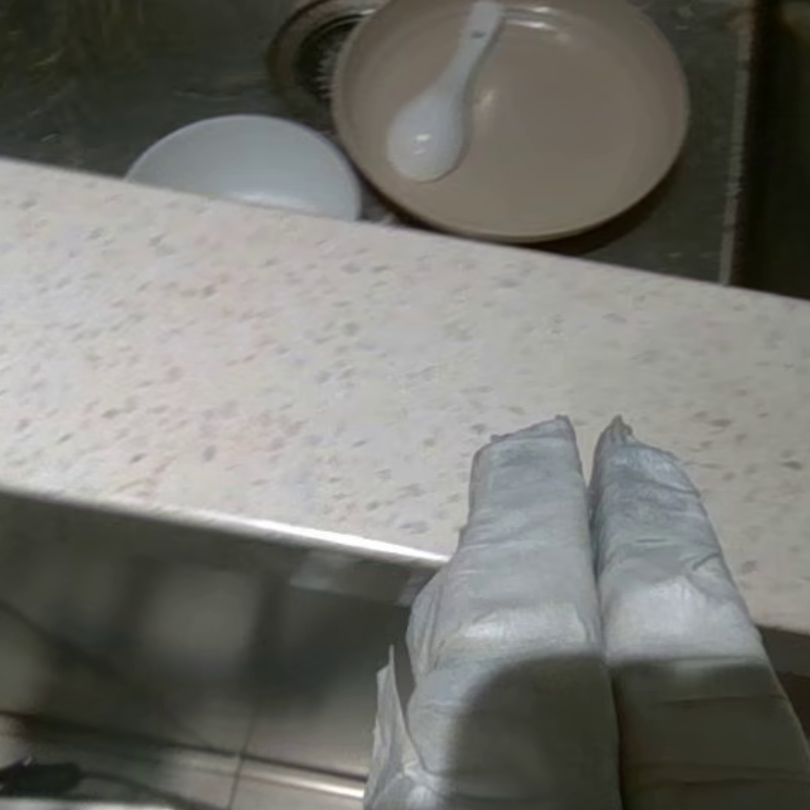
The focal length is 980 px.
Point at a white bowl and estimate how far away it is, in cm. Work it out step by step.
Location: (238, 157)
Endpoints: (158, 142), (355, 177)
Size in the image = sqrt((355 - 158)^2 + (177 - 142)^2) = 200 px
Physical size ≈ 11.0 cm
Distance from the camera = focal length * physical size / size in the image = 980 * 11.0 / 200 = 53.9 cm
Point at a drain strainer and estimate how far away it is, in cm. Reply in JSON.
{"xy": [312, 38], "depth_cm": 61.4}
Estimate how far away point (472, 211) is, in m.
0.555
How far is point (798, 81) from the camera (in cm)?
53.9
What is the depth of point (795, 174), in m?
0.509
